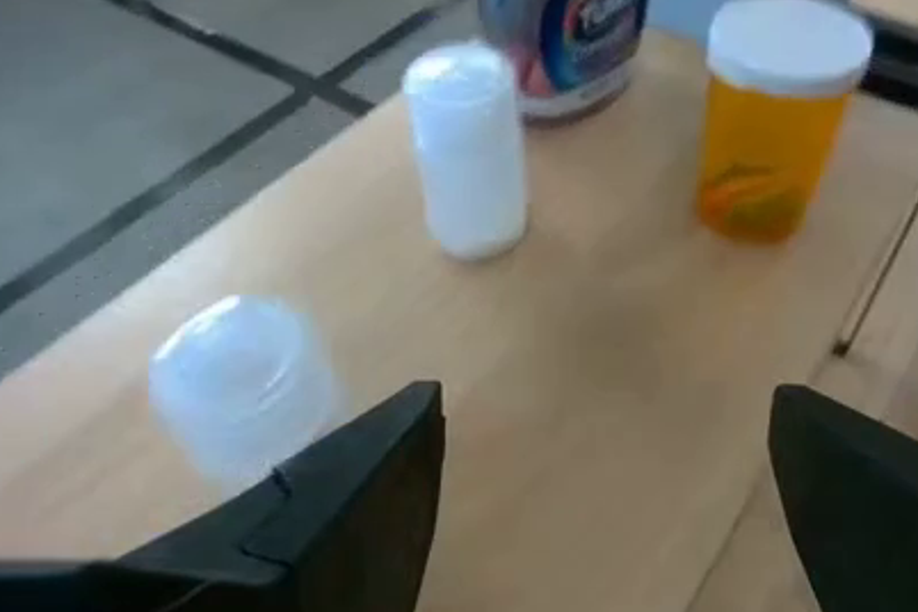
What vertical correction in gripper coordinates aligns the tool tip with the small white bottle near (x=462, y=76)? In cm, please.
Shift 4.1 centimeters up.
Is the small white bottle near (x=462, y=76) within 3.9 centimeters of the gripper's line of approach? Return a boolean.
false
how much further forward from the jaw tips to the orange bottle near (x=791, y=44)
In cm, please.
Estimated 12.4 centimeters.
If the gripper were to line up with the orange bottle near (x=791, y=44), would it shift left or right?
The orange bottle near (x=791, y=44)? right.
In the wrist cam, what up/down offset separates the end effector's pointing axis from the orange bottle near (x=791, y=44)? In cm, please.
Nudge it 5.0 centimeters up.
